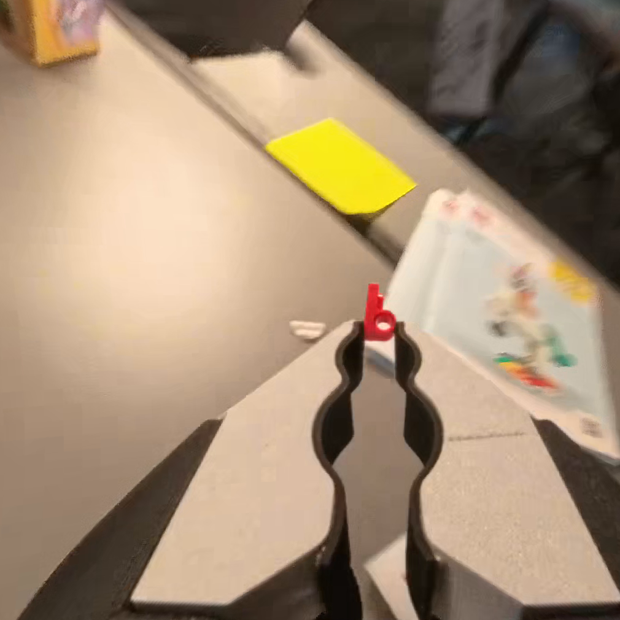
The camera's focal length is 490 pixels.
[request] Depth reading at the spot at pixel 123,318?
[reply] Maybe 0.209 m.
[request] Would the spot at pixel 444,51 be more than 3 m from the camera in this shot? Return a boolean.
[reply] False
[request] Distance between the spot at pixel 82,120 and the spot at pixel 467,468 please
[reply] About 0.272 m.
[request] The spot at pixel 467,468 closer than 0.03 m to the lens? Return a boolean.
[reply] False
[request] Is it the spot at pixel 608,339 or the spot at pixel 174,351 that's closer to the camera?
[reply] the spot at pixel 174,351
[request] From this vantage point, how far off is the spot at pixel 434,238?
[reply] That's 0.314 m.
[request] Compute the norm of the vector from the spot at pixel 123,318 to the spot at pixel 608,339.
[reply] approx 0.305 m
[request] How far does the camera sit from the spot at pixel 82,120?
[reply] Approximately 0.281 m.
